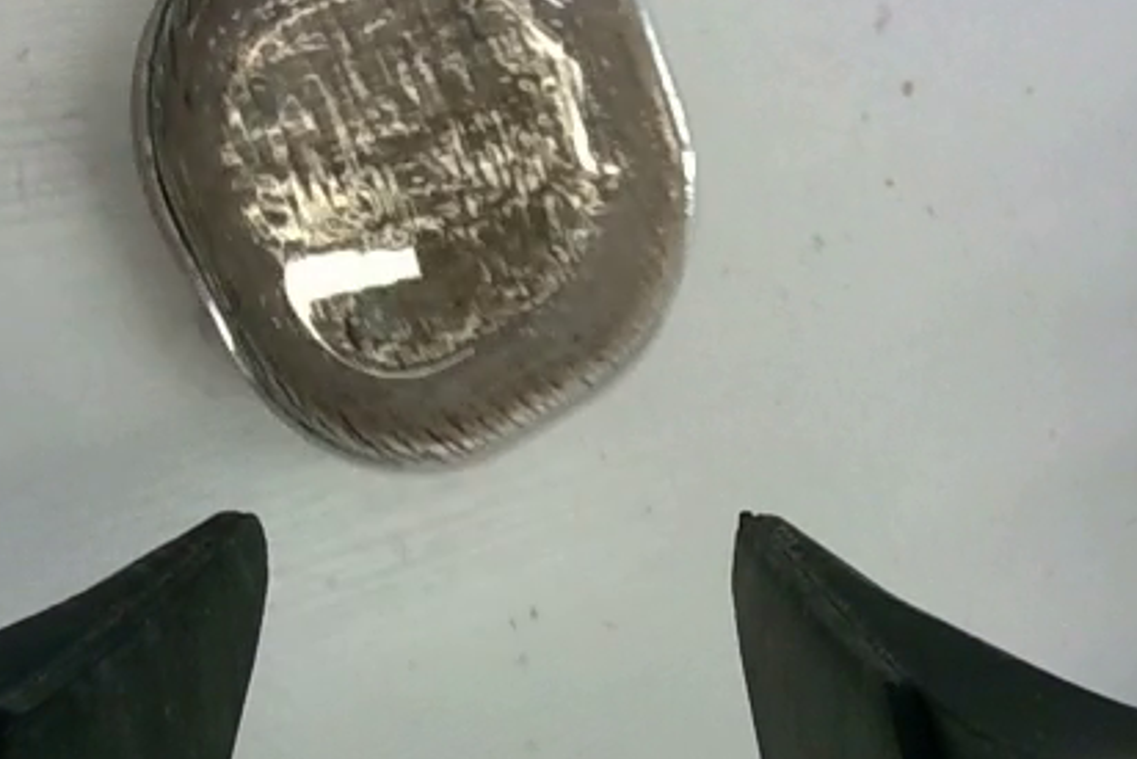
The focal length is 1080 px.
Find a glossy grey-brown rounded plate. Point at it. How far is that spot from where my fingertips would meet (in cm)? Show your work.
Where the fingertips would meet: at (495, 538), depth ~ 14.9 cm
Glossy grey-brown rounded plate: at (415, 153), depth ~ 28.4 cm
Ahead = object depth - fingertip depth = 28.4 - 14.9 = 13.5 cm
Right of the fingertips ~ -2.6 cm
Down from the fingertips ~ -8.7 cm
Total distance = sqrt(ahead**2 + right**2 + down**2) = sqrt(13.5**2 + (-2.6)**2 + (-8.7)**2) = 16.3 cm
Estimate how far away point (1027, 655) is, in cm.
48.1
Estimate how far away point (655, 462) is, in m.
0.358
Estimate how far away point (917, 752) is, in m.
0.078
